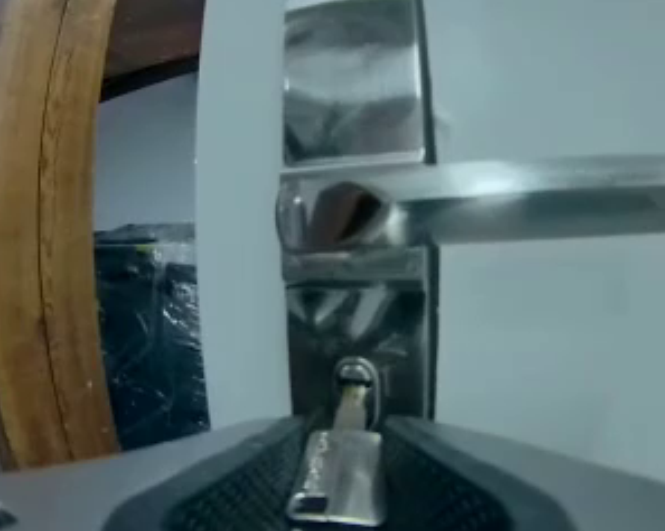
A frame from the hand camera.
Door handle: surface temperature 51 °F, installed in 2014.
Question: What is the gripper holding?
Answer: A silver key.

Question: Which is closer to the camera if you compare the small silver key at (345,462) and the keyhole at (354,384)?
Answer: Of the keyhole at (354,384) and the small silver key at (345,462), the one nearer the lens is the small silver key.

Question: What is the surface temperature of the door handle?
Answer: The door handle's surface temperature is 51 °F.

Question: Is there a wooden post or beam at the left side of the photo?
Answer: Yes, there is a wooden post or beam on the left.

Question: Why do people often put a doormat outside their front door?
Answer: It lets people wipe dirt and water off their shoes before going inside.

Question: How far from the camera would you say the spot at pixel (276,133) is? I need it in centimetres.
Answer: The spot at pixel (276,133) lies at roughly 15.6 centimeters from the camera.

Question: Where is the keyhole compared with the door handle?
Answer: The keyhole is below the door handle.

